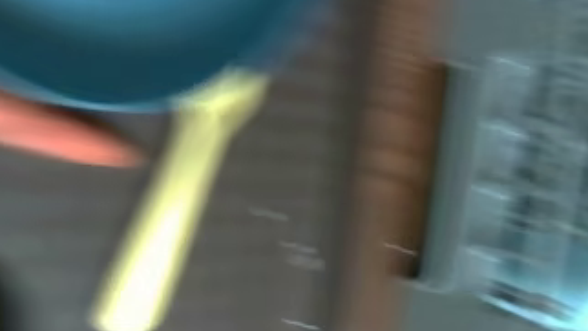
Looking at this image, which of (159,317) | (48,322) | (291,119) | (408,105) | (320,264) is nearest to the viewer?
(48,322)

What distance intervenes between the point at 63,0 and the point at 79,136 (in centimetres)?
5.5

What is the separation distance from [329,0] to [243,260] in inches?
6.02

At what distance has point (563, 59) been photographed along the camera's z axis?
14.03 inches

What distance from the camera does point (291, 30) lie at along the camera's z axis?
262 mm

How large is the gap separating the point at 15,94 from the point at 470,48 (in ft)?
0.905

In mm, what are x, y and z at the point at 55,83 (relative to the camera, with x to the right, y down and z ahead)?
(-84, -29, 212)

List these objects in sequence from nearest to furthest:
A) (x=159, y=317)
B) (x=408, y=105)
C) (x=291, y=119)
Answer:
(x=159, y=317) → (x=291, y=119) → (x=408, y=105)

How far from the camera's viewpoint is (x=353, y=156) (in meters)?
0.369

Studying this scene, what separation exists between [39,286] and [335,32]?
0.680 ft

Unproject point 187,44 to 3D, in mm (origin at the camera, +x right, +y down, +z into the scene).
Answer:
(-46, -52, 262)

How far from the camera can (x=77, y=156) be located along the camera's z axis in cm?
25.1

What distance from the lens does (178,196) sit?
0.927 ft

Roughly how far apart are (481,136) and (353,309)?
13.9cm

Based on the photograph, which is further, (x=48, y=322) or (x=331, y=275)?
(x=331, y=275)

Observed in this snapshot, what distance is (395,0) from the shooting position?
1.237 ft

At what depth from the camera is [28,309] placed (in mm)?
254

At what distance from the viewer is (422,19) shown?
0.394m

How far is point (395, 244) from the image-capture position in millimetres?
405

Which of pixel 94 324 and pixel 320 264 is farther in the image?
pixel 320 264

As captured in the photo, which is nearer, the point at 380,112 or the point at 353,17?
the point at 353,17

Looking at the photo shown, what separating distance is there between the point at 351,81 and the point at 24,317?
21.8 centimetres

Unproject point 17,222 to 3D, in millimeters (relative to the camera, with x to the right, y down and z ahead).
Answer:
(-116, 24, 248)
